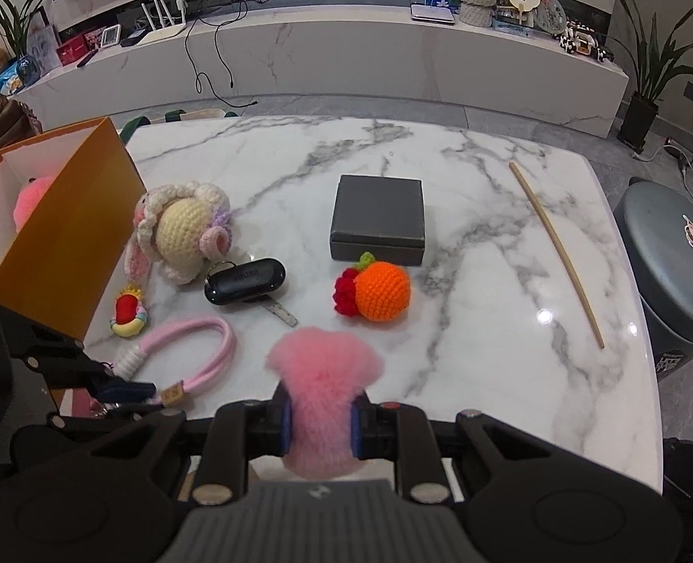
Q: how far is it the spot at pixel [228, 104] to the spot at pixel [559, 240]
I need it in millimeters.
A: ~1342mm
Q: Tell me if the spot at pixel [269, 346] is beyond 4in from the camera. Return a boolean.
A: true
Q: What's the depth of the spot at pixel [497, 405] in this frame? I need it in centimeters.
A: ~23.8cm
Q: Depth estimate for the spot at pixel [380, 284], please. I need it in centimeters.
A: ~25.1cm
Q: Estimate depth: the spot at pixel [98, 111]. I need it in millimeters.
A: ~1345mm
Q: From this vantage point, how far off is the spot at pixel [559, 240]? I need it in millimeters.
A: ~316mm
